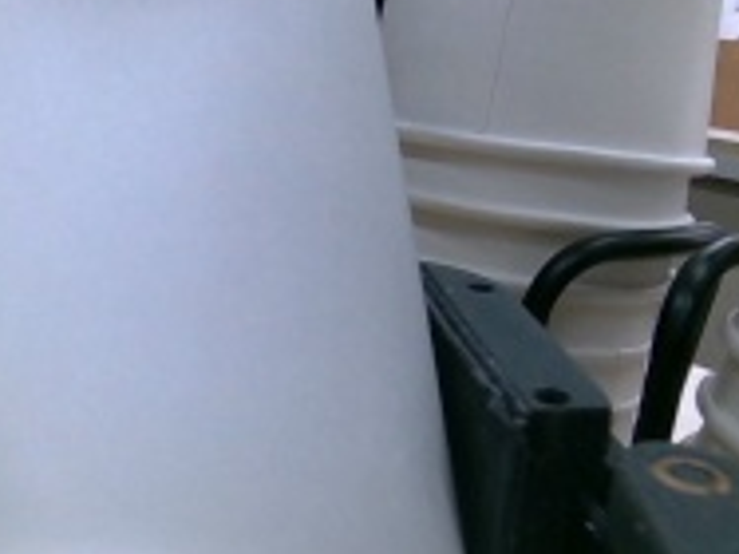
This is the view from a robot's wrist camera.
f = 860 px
Seen from the camera, pixel (416, 116) lies at a depth of 0.20 metres.
The photo places pixel (571, 322) at a depth of 0.20 metres.
Along the optical axis, pixel (638, 219) is offset behind pixel (136, 45) by 0.11 metres.
A string stretched from pixel (333, 445) to pixel (175, 156) would measure 0.03 metres.
Pixel (333, 445) is at a depth of 0.07 metres.
From pixel (409, 176) to pixel (571, 322) it is 0.05 metres.
Looking through the camera, pixel (175, 156) is about 0.08 metres away.
